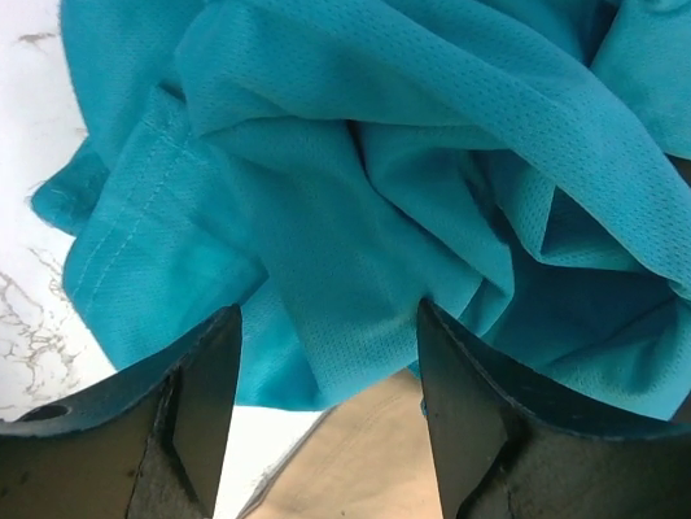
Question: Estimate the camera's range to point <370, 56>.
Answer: 4.0 inches

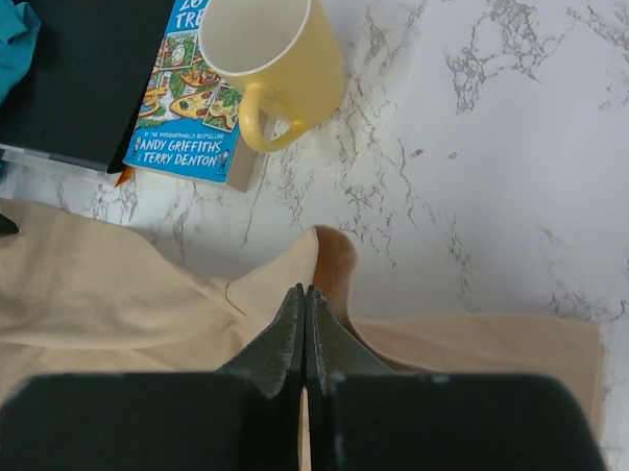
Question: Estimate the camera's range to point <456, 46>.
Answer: 12.1 inches

